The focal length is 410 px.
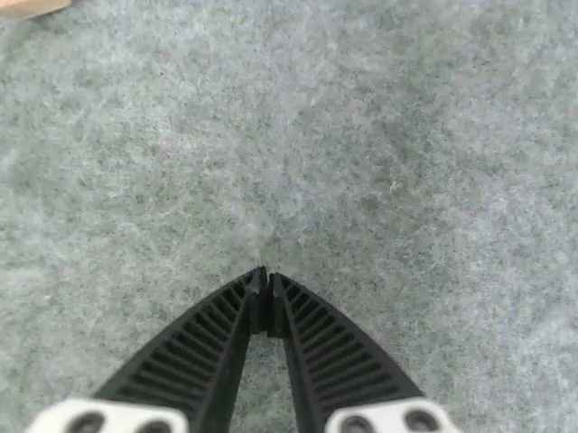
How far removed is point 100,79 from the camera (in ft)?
0.447

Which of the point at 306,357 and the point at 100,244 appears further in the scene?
the point at 100,244

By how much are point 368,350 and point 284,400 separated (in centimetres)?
4.9

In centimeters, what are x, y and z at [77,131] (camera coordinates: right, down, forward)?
(-6.7, -2.6, 13.4)

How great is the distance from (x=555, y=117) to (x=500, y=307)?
69 mm

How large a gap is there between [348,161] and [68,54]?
100mm

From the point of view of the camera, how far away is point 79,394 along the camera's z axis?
12.5cm

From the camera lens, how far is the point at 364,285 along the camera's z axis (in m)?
0.134

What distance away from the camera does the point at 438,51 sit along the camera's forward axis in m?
0.144

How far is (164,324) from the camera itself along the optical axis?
0.128 metres

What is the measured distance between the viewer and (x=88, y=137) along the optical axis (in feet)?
0.439

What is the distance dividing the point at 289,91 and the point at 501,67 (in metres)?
0.075

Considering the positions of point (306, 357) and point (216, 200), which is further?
point (216, 200)

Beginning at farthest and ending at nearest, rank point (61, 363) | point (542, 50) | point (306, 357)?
point (542, 50)
point (61, 363)
point (306, 357)

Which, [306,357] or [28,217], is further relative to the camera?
[28,217]

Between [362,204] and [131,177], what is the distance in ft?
0.250

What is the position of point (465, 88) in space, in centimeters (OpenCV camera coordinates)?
(6.3, -4.3, 14.3)

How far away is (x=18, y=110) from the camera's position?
133 mm

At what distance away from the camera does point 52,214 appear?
0.428ft

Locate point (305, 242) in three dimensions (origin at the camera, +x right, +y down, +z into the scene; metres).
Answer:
(0.007, 0.010, 0.134)

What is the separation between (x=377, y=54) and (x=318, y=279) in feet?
0.263

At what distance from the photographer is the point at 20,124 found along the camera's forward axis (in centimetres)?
13.3

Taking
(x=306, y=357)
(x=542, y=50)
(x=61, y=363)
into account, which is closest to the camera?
(x=306, y=357)
